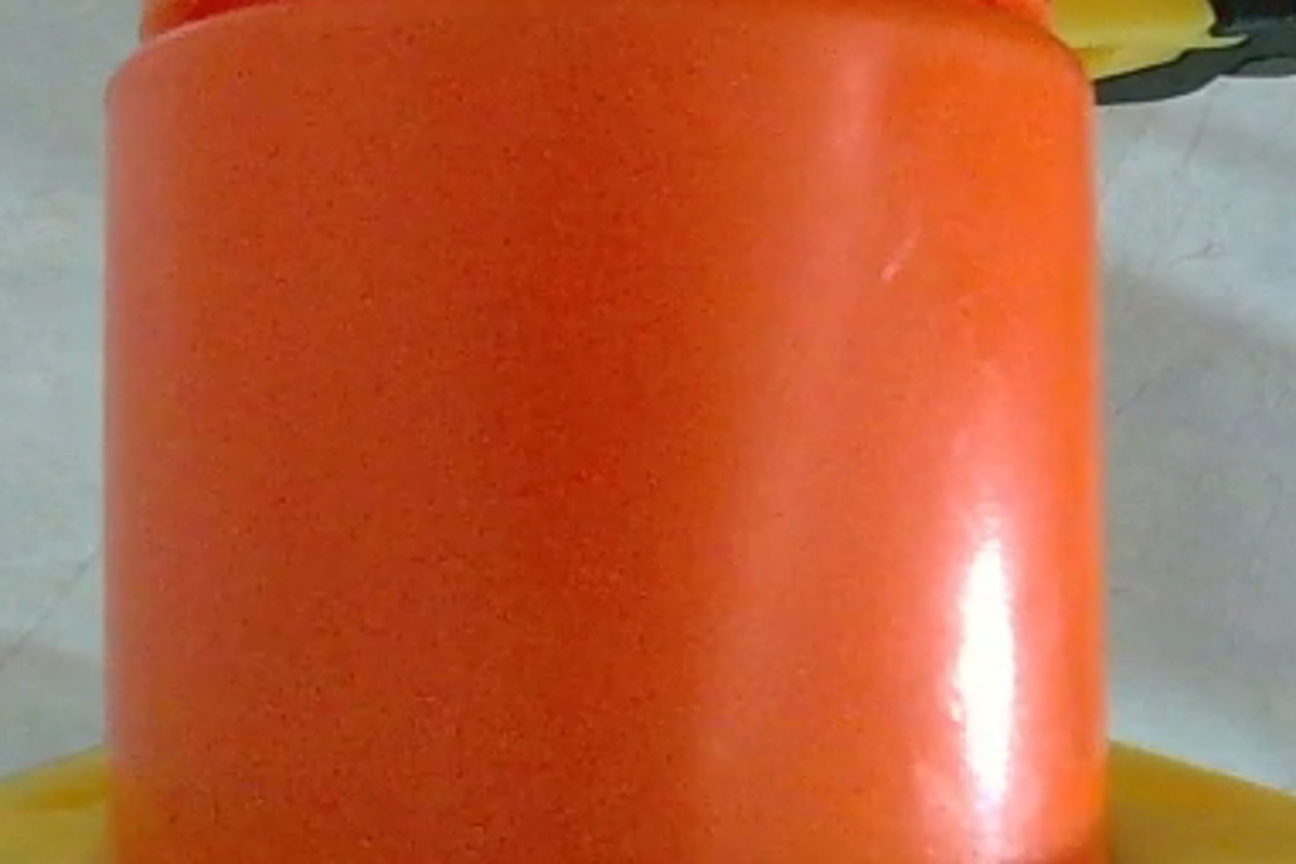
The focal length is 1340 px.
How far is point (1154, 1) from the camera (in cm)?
10.2
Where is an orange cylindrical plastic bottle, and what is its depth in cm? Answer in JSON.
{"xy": [600, 345], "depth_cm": 5.7}
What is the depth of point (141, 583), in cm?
6.6
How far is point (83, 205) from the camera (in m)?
0.33
